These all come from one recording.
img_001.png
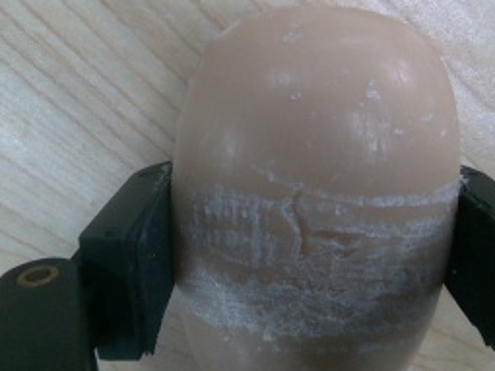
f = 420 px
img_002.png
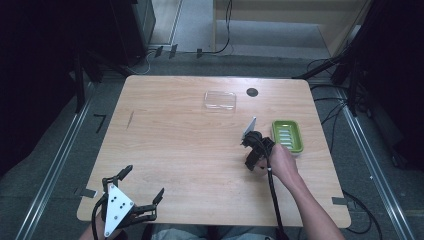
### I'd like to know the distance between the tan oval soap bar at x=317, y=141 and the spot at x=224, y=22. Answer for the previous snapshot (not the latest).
0.040 m

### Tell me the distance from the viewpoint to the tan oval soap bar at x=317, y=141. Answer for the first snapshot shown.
0.066 m

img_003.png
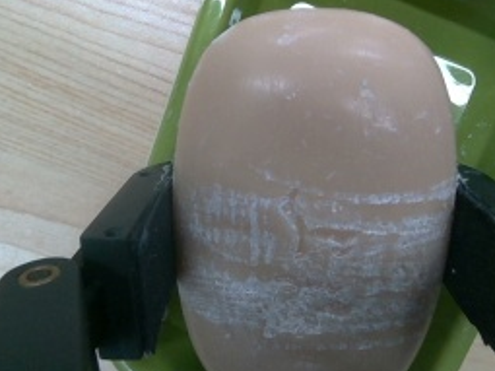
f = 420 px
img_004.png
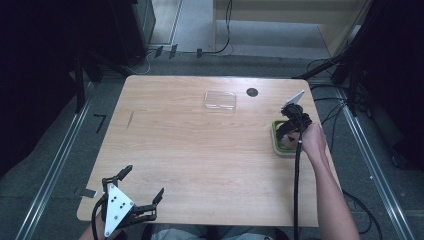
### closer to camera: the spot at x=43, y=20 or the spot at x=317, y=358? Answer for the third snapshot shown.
The spot at x=317, y=358

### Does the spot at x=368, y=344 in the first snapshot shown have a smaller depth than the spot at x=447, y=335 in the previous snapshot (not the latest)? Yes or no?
Yes

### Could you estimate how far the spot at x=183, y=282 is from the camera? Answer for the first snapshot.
0.084 m

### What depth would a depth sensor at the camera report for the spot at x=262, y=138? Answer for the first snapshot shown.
0.067 m

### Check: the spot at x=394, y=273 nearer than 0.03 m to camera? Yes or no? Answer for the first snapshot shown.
No

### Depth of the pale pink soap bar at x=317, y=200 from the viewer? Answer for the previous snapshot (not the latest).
0.071 m

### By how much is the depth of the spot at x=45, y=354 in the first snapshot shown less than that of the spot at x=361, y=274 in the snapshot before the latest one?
0.021 m

